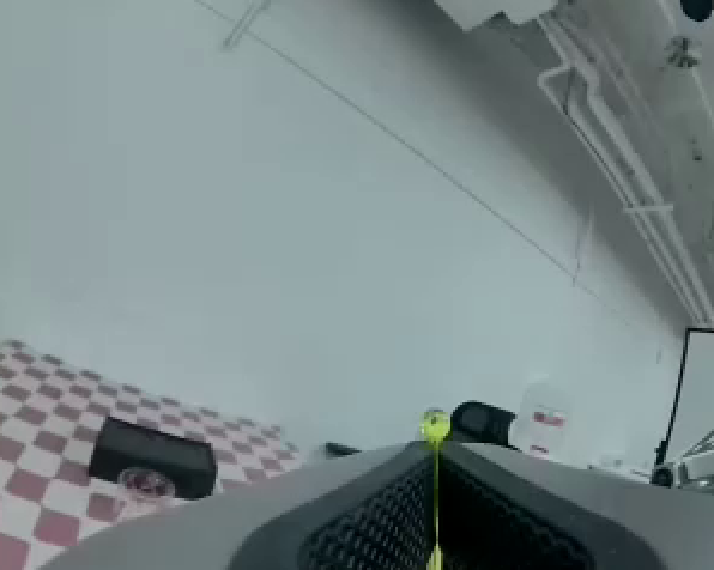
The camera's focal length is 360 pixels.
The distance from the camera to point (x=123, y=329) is 1.19 metres.
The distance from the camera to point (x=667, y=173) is 2.01 metres.
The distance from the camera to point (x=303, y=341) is 1.48 metres.
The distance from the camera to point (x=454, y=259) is 1.83 metres.
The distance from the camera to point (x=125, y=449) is 0.65 metres.
